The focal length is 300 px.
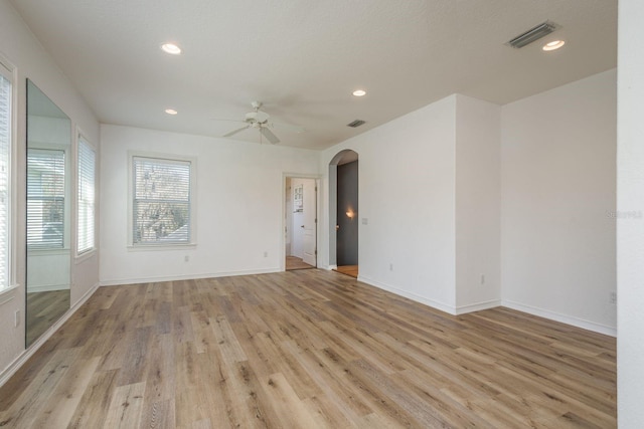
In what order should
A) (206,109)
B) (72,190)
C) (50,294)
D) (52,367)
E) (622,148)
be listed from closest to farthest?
(622,148), (52,367), (50,294), (72,190), (206,109)

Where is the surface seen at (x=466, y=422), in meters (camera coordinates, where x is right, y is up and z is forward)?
(0.85, -1.23, 1.75)

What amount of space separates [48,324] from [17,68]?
2331mm

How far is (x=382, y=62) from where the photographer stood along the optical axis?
298 cm

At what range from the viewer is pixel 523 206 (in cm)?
385

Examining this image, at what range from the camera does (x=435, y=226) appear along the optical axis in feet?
13.2

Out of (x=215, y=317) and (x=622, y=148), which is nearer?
(x=622, y=148)

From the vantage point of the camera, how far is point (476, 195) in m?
3.91

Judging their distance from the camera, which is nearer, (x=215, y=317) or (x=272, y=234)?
(x=215, y=317)

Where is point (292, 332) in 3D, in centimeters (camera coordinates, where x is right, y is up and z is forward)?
(-31, -124, 313)

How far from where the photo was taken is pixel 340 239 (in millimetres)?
8148

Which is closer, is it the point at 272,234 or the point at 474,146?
the point at 474,146

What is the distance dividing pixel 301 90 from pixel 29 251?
3094 millimetres

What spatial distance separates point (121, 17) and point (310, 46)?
1.51 m

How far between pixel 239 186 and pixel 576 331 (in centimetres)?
557

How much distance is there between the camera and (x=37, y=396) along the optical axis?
78.4 inches

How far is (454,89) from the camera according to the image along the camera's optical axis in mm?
3600

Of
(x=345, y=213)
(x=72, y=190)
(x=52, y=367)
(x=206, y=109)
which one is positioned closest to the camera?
(x=52, y=367)

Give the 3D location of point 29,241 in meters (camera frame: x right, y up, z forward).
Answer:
(-2.47, -0.23, 2.52)

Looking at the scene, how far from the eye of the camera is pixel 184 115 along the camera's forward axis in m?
4.56

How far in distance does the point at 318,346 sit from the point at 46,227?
2.84m

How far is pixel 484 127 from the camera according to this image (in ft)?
13.0

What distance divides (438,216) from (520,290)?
4.68 feet
